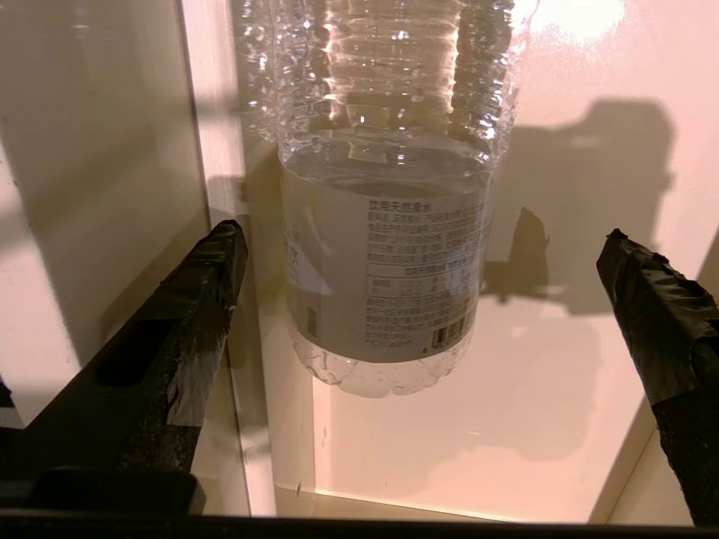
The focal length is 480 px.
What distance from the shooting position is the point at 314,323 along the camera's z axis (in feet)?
0.498

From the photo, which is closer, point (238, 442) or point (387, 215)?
point (387, 215)

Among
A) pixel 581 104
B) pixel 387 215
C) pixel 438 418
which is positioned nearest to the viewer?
pixel 387 215

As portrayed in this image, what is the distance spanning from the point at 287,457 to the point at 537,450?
14.0cm

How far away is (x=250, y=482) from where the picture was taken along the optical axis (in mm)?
193

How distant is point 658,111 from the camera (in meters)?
0.165

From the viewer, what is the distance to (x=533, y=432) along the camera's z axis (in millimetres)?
256

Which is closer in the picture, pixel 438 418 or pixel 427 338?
pixel 427 338

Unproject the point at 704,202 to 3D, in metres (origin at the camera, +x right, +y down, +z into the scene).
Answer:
(0.134, -0.026, 0.181)

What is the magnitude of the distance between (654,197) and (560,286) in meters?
0.051

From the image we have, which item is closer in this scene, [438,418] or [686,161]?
[686,161]

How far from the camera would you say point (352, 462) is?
0.925 feet

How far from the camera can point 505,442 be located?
26.2 cm

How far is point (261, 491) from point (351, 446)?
8.6cm

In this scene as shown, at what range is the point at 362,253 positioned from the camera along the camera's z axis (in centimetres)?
13.3

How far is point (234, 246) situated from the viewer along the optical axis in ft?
0.416

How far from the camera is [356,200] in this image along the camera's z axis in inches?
4.97

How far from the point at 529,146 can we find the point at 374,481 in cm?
21.5

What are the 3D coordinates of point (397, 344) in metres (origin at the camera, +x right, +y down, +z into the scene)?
(0.012, 0.023, 0.147)

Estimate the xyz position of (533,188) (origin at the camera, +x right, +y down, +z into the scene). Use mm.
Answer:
(68, -32, 184)

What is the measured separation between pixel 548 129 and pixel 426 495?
227 millimetres

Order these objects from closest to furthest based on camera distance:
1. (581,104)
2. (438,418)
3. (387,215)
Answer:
(387,215)
(581,104)
(438,418)

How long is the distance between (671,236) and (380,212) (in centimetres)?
13.6
